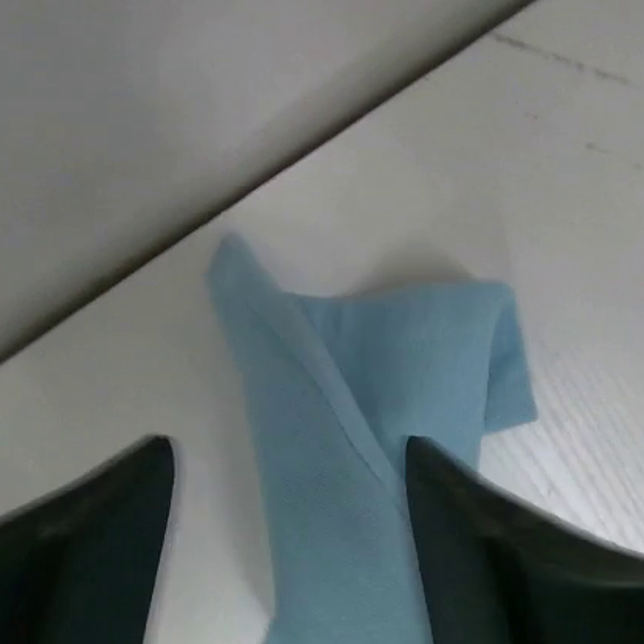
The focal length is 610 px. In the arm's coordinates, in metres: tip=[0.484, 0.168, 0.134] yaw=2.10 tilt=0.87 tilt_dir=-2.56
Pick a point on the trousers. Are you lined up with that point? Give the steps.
Trousers: pixel (346, 514)
Spot straight below the gripper: (313, 414)
Gap right in the image ~ 0.013 m
Gap up in the image ~ -0.043 m
Image right, in the arm's axes = (cos(yaw), sin(yaw)) = (cos(2.10), sin(2.10)) = (-0.505, 0.863)
Image up, in the arm's axes = (-sin(yaw), cos(yaw)) = (-0.863, -0.505)
Move = gap right * image right + gap up * image up = 0.013 * (-0.505, 0.863) + (-0.043) * (-0.863, -0.505) = (0.031, 0.033) m
New position = tip + move = (0.484, 0.168) + (0.031, 0.033) = (0.515, 0.201) m
Distance to move = sqrt(0.031**2 + 0.033**2) = 0.045 m
Lined up (within 0.02 m)? 0.045 >= 0.02, so no
